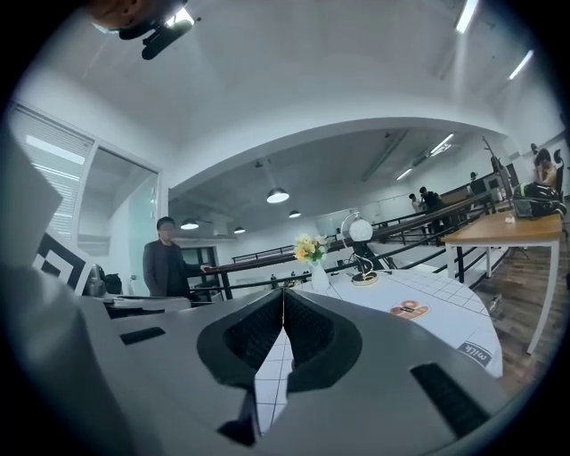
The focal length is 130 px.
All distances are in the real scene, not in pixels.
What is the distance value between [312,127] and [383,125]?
0.90 m

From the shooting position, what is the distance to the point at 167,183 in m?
1.47

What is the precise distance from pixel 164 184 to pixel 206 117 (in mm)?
1258

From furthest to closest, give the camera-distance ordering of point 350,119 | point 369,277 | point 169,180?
point 169,180, point 350,119, point 369,277

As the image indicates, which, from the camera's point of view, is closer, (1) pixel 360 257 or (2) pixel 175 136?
(1) pixel 360 257

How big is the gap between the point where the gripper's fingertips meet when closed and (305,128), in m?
1.53

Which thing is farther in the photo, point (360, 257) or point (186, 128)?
point (186, 128)

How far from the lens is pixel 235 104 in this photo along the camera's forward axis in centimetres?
153.5

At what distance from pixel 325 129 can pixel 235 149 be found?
100.6 centimetres

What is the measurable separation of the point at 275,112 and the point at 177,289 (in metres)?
2.27

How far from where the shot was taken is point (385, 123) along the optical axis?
112.7cm

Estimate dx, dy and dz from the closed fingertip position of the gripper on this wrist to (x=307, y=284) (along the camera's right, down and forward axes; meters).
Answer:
(0.165, 0.359, 0.785)

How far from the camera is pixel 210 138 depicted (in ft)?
4.95

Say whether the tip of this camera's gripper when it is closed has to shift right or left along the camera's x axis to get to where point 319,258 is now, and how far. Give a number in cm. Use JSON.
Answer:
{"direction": "right", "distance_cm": 18.7}

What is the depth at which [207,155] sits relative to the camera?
1454 mm

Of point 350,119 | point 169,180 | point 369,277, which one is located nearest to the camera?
point 369,277

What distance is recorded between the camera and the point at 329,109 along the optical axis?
3.896ft

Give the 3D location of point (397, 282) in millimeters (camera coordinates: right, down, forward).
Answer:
(547, 278, 514)

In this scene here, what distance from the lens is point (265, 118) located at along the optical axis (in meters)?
1.35

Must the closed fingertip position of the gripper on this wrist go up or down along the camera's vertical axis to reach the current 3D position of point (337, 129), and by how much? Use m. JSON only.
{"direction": "up", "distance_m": 1.094}

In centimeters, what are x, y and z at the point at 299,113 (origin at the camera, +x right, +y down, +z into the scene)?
(16.5, -126.4, 125.9)

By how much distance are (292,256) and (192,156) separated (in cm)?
185.5

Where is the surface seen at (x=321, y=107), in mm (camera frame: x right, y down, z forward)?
(410, -1348, 1217)

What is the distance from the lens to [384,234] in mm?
1005

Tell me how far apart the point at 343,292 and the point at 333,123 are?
1508 mm

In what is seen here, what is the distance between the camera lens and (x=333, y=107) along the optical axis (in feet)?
3.89

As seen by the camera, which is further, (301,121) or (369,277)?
(301,121)
